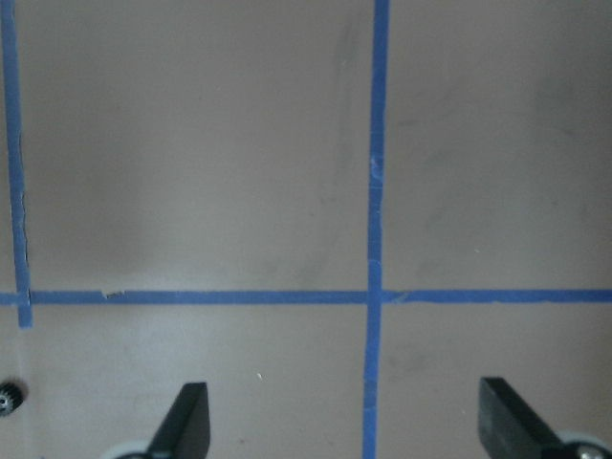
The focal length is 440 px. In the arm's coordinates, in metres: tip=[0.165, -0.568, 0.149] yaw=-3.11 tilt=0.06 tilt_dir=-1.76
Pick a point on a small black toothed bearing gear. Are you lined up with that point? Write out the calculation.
Small black toothed bearing gear: at (11, 396)
Where the gripper would land: (322, 300)
Gap right in the image: about -0.223 m
Gap up in the image: about -0.063 m
Image right, in the arm's axes = (cos(yaw), sin(yaw)) = (cos(-3.11), sin(-3.11)) = (-1.000, -0.032)
Image up, in the arm's axes = (-sin(yaw), cos(yaw)) = (0.032, -1.000)
Move = gap right * image right + gap up * image up = -0.223 * (-1.000, -0.032) + (-0.063) * (0.032, -1.000) = (0.221, 0.070) m
New position = tip + move = (0.165, -0.568) + (0.221, 0.070) = (0.386, -0.498) m
Distance to move = sqrt(0.221^2 + 0.070^2) = 0.232 m
Lined up (within 0.02 m)? 0.232 >= 0.02, so no
